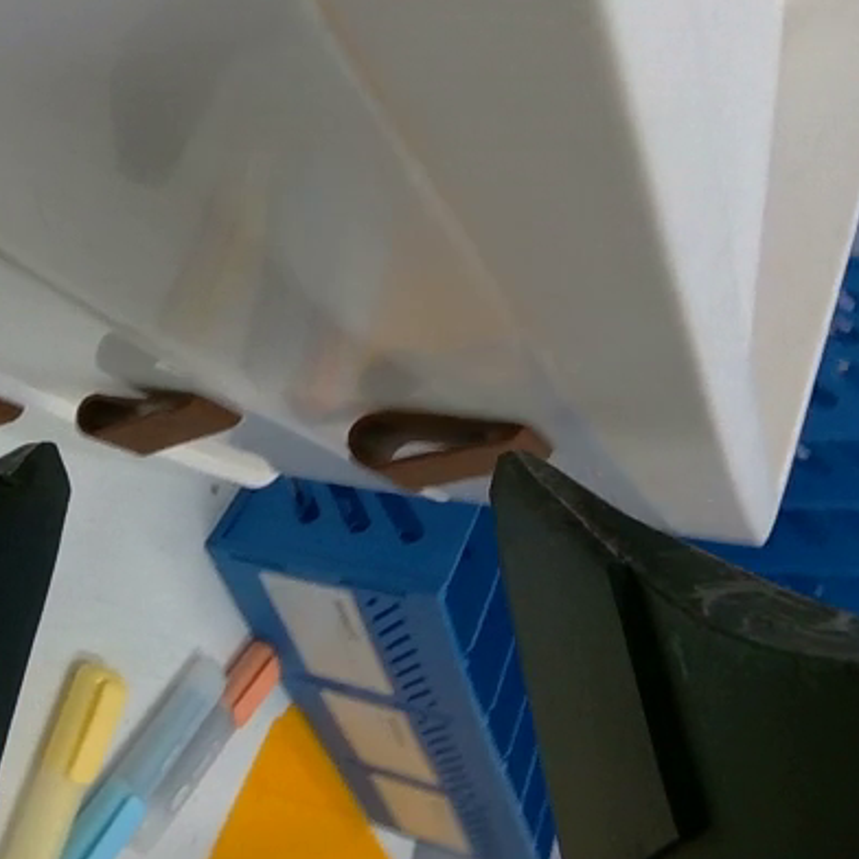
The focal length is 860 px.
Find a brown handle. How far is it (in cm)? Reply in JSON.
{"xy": [154, 421], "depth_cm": 20.5}
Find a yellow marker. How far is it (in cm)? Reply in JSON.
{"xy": [95, 691], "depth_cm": 35.3}
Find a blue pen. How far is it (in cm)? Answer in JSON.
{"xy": [115, 809], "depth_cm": 36.5}
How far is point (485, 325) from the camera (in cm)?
12.1
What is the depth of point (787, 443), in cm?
24.9
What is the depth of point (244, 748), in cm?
47.1
